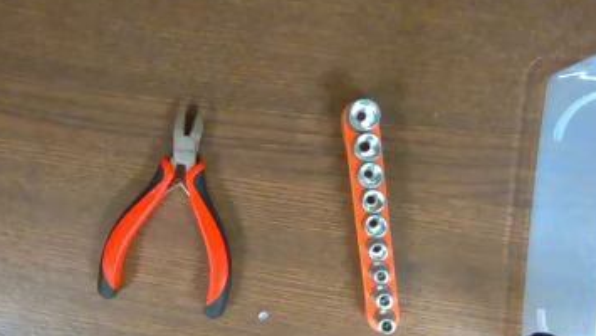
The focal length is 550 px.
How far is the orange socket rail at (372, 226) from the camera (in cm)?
28.3
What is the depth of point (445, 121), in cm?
29.0
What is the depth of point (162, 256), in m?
0.30
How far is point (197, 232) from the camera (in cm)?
29.8
